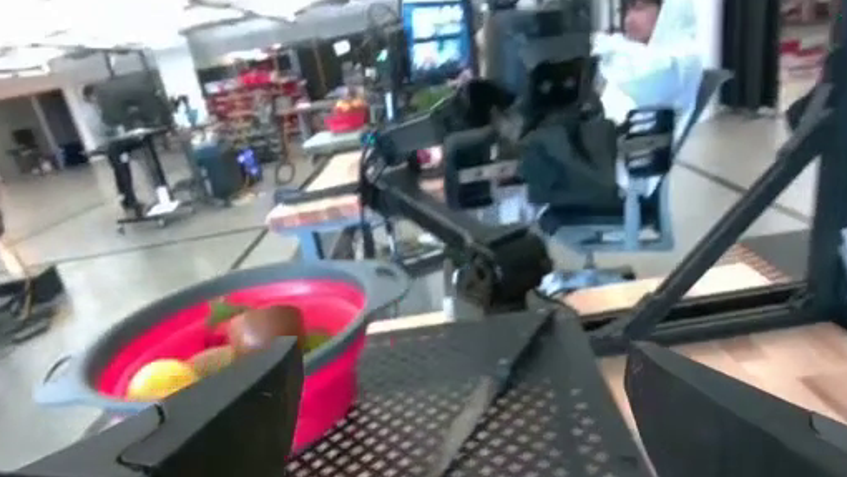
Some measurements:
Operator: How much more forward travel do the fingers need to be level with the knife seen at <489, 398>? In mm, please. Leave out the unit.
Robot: 214
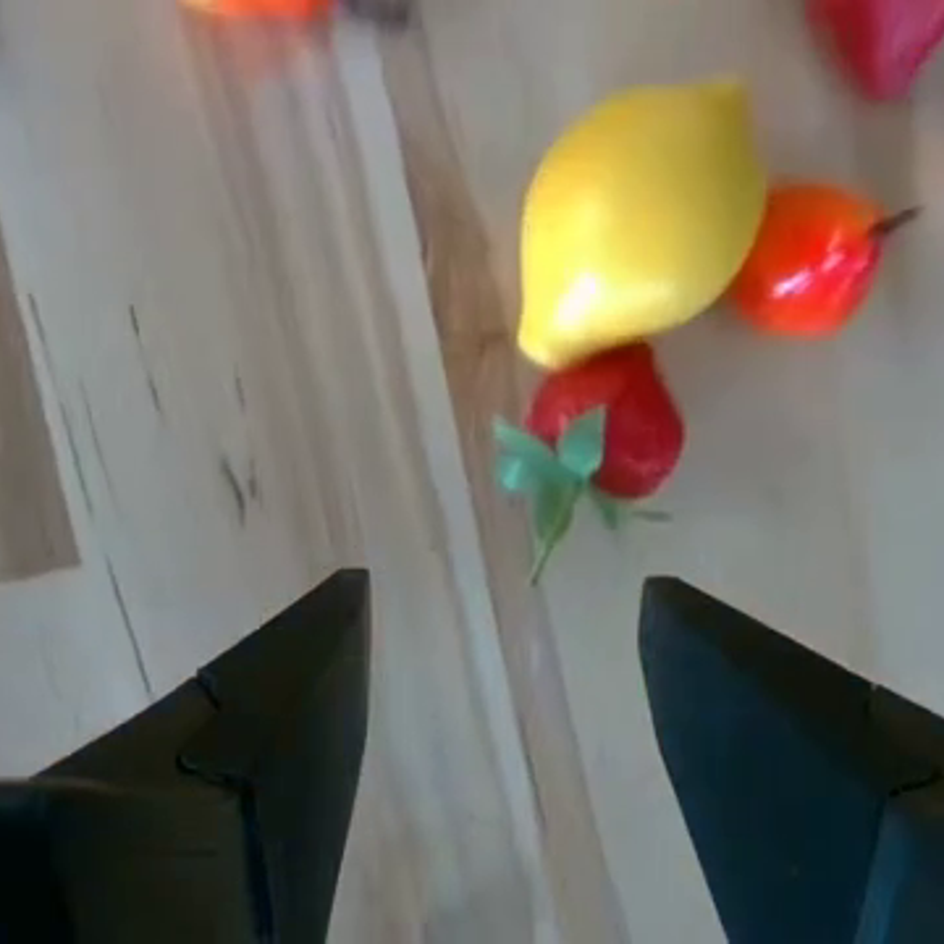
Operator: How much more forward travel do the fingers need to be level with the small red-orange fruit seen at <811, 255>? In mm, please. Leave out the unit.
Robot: 74
